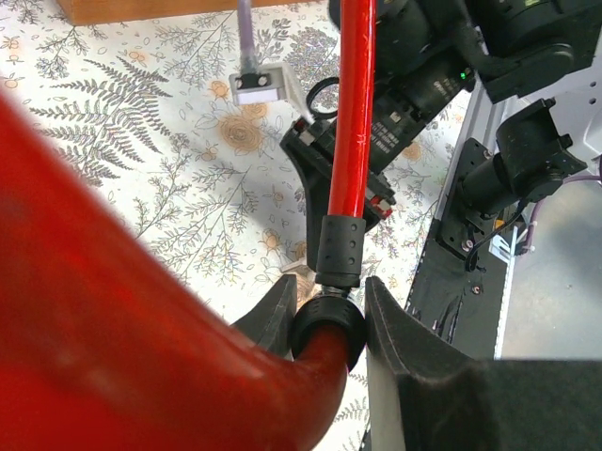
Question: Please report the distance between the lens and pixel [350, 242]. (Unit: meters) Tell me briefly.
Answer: From where the picture was taken, pixel [350, 242] is about 0.14 meters away.

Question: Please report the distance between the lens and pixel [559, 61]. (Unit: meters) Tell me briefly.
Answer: From where the picture was taken, pixel [559, 61] is about 0.24 meters away.

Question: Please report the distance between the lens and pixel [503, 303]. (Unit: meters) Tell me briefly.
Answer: From where the picture was taken, pixel [503, 303] is about 0.46 meters away.

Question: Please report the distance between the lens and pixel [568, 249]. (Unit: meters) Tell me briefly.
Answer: From where the picture was taken, pixel [568, 249] is about 0.56 meters away.

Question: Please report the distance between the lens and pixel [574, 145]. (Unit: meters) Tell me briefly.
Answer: From where the picture was taken, pixel [574, 145] is about 0.37 meters away.

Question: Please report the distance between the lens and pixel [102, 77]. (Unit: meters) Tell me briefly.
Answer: From where the picture was taken, pixel [102, 77] is about 0.38 meters away.

